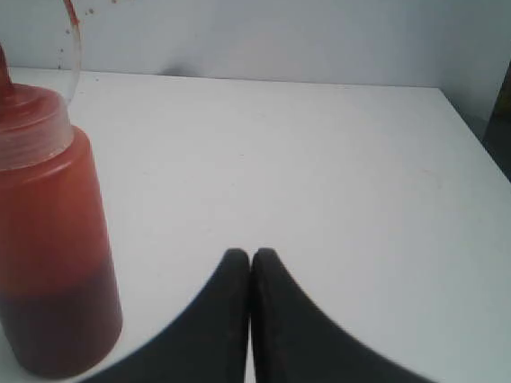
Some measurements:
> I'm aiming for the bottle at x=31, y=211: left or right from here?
left
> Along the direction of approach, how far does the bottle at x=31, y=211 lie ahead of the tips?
9.4 cm
